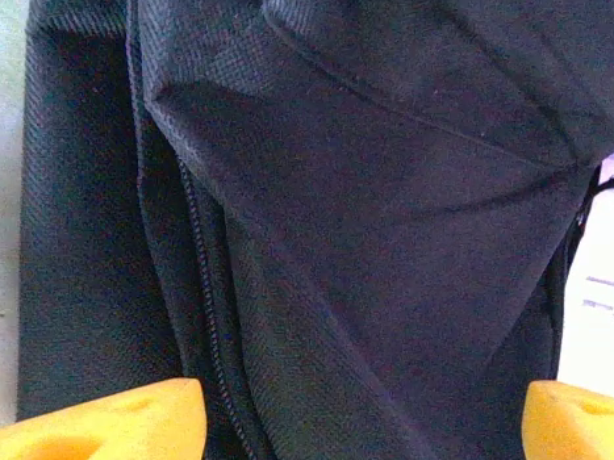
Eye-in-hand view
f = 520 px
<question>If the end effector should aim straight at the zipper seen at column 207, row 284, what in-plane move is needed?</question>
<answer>Left by 3.6 centimetres and up by 0.1 centimetres</answer>
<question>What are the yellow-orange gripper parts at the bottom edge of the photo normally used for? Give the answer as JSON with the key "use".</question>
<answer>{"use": "grasping and holding objects"}</answer>
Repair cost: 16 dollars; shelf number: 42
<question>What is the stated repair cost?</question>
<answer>The repair cost is 16 dollars.</answer>
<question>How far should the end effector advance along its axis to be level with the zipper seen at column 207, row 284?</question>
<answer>About 2.5 centimetres</answer>
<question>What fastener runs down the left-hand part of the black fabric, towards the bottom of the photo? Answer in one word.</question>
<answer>Zipper</answer>
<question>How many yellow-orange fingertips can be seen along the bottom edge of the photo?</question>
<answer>There are two yellow-orange fingertips.</answer>
